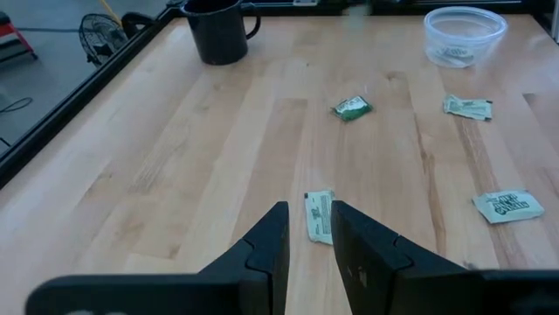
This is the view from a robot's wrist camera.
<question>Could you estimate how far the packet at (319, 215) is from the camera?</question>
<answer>I'd estimate 0.277 m.</answer>
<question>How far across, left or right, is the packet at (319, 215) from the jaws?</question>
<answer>0.026 m right, more or less.</answer>
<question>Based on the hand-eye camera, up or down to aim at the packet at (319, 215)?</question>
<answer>Head down to aim at the packet at (319, 215).</answer>
